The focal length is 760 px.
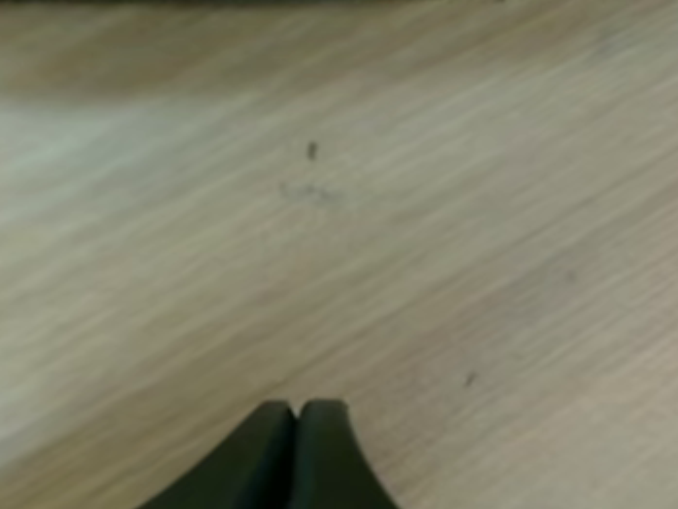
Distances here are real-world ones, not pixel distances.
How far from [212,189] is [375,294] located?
35 mm

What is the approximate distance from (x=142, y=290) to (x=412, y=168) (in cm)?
5.4

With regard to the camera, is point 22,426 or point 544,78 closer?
point 22,426

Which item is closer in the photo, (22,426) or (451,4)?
(22,426)

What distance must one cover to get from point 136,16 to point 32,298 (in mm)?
53

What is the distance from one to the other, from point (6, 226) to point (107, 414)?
0.04 meters

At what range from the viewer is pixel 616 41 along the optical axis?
0.511 feet

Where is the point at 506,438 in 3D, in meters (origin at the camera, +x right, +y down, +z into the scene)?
(0.031, 0.034, 0.138)

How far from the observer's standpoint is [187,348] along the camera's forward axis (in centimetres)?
13.0

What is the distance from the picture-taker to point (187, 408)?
128 mm

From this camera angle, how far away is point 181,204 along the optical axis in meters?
0.13

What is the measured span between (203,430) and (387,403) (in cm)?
3.2

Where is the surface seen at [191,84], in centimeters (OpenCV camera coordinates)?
(-2.7, -3.1, 13.7)

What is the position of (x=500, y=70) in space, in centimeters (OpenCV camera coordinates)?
(3.3, -3.7, 14.9)

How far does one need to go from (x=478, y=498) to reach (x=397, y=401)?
0.075 ft

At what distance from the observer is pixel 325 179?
139mm

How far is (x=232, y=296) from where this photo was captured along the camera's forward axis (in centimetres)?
13.2

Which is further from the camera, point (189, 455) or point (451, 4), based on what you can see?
point (451, 4)

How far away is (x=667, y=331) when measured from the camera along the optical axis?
0.15 meters

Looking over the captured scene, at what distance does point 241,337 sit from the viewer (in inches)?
5.18

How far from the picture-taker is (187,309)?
13.1 cm
